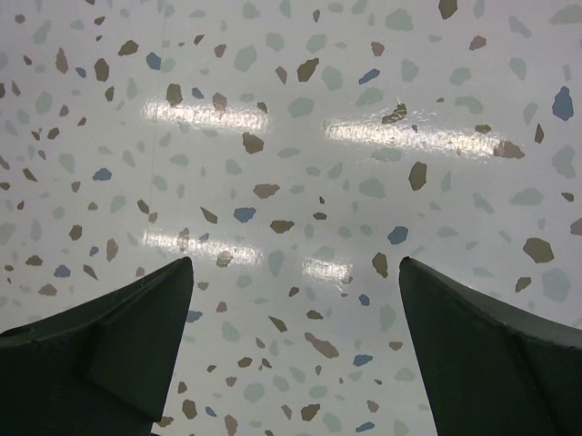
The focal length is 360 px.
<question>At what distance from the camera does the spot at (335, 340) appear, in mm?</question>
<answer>I'd say 285 mm.</answer>
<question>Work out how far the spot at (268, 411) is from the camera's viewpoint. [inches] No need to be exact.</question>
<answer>Its depth is about 12 in.</answer>
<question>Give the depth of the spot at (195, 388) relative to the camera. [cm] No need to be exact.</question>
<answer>I'd say 32 cm.</answer>
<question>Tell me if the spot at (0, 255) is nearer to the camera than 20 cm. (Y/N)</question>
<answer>N</answer>
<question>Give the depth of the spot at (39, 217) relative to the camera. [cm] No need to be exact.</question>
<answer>That's 33 cm.</answer>
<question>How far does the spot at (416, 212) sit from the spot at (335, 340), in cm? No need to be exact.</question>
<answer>My estimate is 12 cm.</answer>
